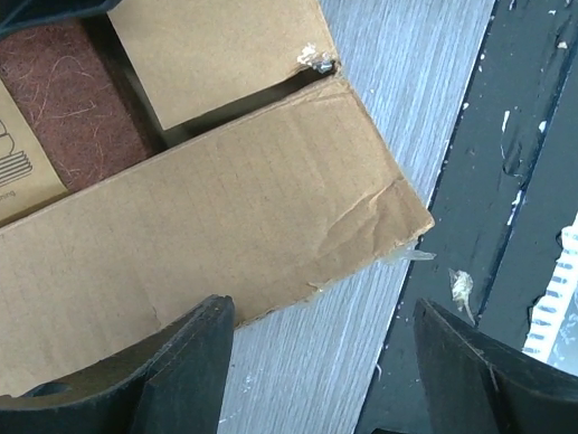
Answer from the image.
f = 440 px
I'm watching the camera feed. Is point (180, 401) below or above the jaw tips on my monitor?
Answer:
below
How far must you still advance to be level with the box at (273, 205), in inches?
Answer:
1.6
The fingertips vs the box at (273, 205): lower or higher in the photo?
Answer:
lower
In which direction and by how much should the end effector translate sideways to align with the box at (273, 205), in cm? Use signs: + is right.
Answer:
-1.9
